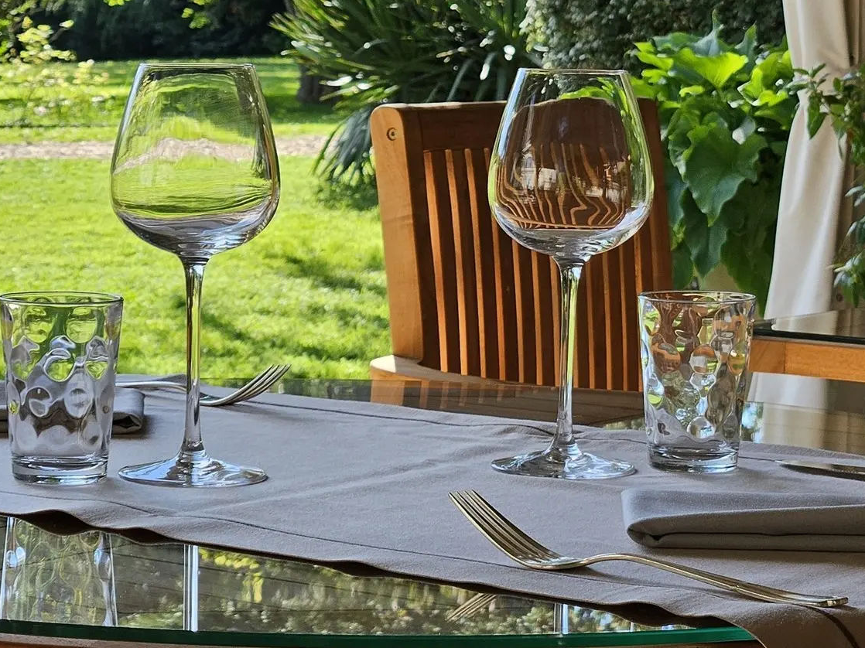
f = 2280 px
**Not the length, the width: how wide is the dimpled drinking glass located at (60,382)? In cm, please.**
5.7 cm

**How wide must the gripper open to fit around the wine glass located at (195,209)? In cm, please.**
8.7 cm

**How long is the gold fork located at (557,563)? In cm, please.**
19.8 cm

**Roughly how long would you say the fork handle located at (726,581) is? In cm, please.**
12.0 cm

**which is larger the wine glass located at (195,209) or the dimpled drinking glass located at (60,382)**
The wine glass

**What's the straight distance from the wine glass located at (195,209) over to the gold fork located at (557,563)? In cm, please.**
29.6 cm

